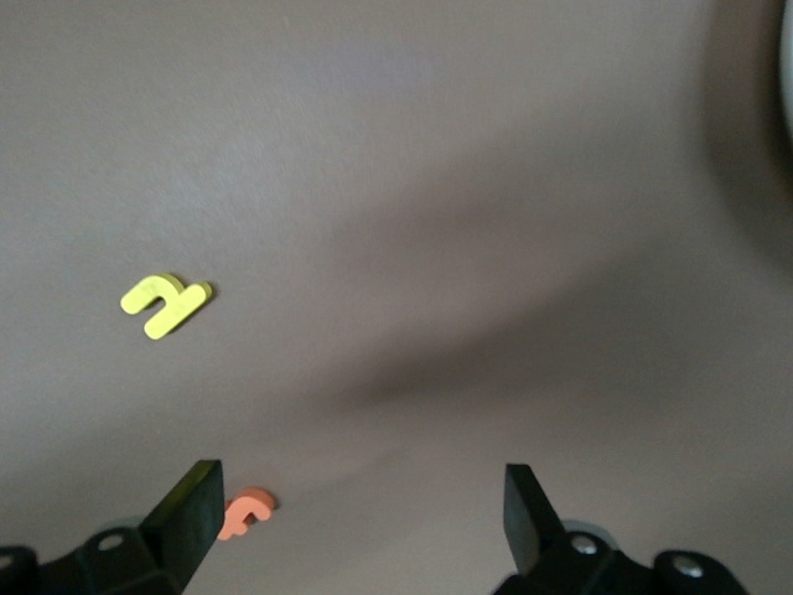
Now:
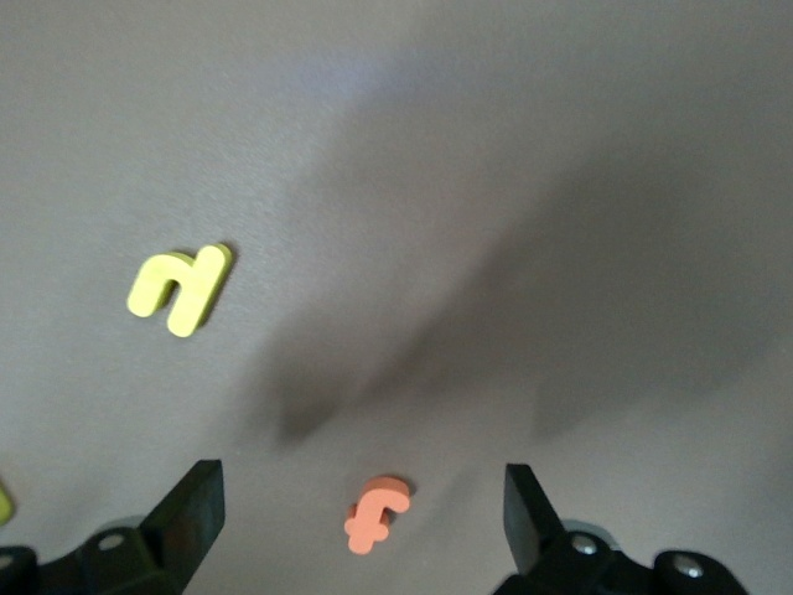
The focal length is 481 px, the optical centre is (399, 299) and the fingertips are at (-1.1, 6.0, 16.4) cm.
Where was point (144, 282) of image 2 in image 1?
[139, 290]
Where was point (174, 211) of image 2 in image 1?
[181, 246]
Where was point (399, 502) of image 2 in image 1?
[262, 512]
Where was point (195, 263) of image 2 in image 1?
[182, 292]
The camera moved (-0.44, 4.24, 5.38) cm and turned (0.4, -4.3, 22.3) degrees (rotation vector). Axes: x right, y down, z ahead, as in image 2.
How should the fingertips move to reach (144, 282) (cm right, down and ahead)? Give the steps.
Same point in image 1: (139, 290)
Lens distortion: small
Corrected for the turn = (139, 290) rotated by (-0.4, 4.3, -22.3) degrees = (199, 383)
Parallax in y = 383 − 282 = 101 px
Pixels from centre = 383 − 299 = 84 px
Depth = (focal length × move down − pixels from centre × move ahead) / parallax = (481 × 4.24 − 84 × 5.38) / 101 = (2039.44 − 451.92) / 101 = 1587.52 / 101 = 15.7 cm
Right of the camera = (x − centre x) × depth / focal length = (144 − 399) × 15.7 / 481 = -8.3 cm
Down from the camera = (y − centre y) × depth / focal length = (282 − 299) × 15.7 / 481 = -0.6 cm
From the fingertips = (right, down, depth) − fingertips = (-8.3, -0.6, 15.7) − (-1.1, 6.0, 16.4) = (-7.2, -6.6, -0.7) cm
Between the fingers? no
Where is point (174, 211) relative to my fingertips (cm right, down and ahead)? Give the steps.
Same point in image 1: (181, 246)
Lens distortion: small
Corrected for the turn = (181, 246) rotated by (-0.4, 4.3, -22.3) degrees = (219, 328)
Parallax in y = 328 − 211 = 117 px
Pixels from centre = 328 − 299 = 29 px
Depth = (focal length × move down − pixels from centre × move ahead) / parallax = (481 × 4.24 − 29 × 5.38) / 117 = (2039.44 − 156.02) / 117 = 1883.42 / 117 = 16.1 cm
Right of the camera = (x − centre x) × depth / focal length = (174 − 399) × 16.1 / 481 = -7.5 cm
Down from the camera = (y − centre y) × depth / focal length = (211 − 299) × 16.1 / 481 = -2.9 cm
From the fingertips = (right, down, depth) − fingertips = (-7.5, -2.9, 16.1) − (-1.1, 6.0, 16.4) = (-6.4, -8.9, -0.3) cm
Between the fingers? no
